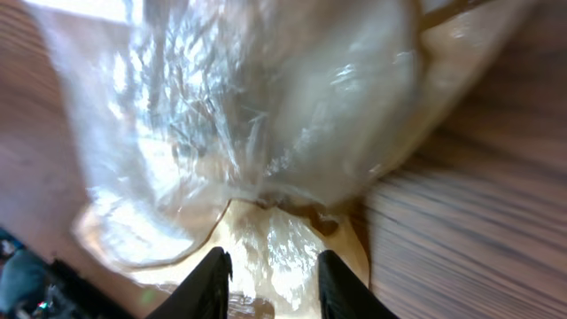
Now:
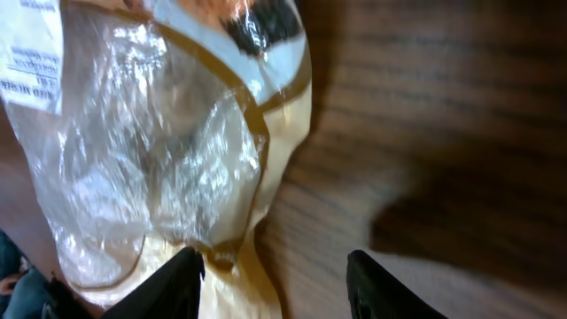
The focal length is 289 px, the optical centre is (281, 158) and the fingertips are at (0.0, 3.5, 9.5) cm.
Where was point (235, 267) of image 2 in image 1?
[339, 229]
